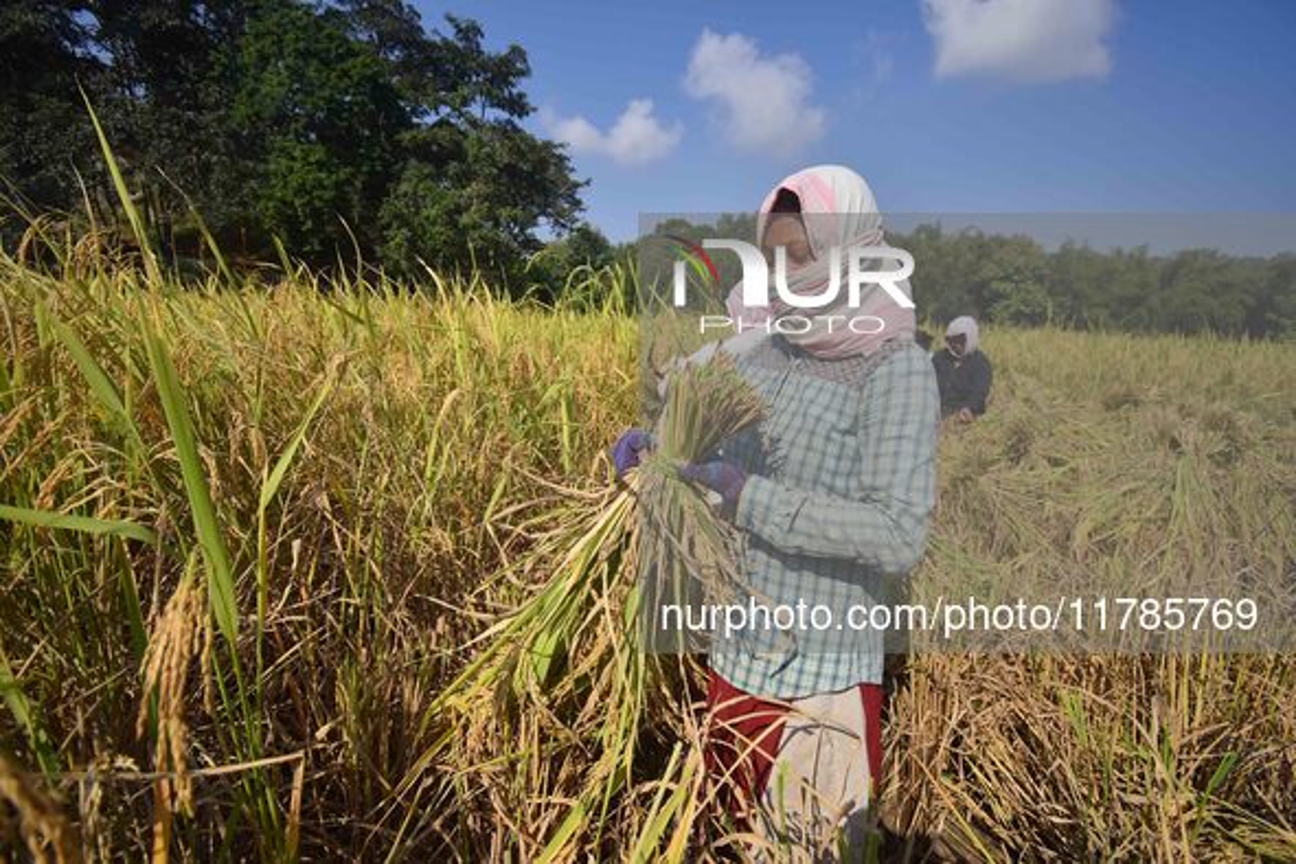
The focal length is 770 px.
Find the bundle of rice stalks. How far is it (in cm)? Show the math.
Pixel: (595, 658)
Edges: (512, 851), (722, 356)
Size in the image = sqrt((722 - 512)**2 + (851 - 356)**2) = 538 px
Actual size ~ 92.7 cm
Distance from the camera = focal length * actual size / size in the image = 770 * 92.7 / 538 = 132.7 cm
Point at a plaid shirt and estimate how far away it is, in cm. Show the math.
Pixel: (830, 509)
Edges: (786, 698), (887, 343)
Size in the image = sqrt((887 - 786)**2 + (698 - 343)**2) = 369 px
Actual size ~ 59.5 cm
Distance from the camera = focal length * actual size / size in the image = 770 * 59.5 / 369 = 124.2 cm
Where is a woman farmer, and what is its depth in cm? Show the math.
Pixel: (819, 514)
Edges: (799, 843), (838, 172)
Size in the image = sqrt((838 - 799)**2 + (843 - 172)**2) = 672 px
Actual size ~ 109.3 cm
Distance from the camera = focal length * actual size / size in the image = 770 * 109.3 / 672 = 125.2 cm
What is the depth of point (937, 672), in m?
1.720
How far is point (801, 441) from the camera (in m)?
1.259
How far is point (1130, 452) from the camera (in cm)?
125.9
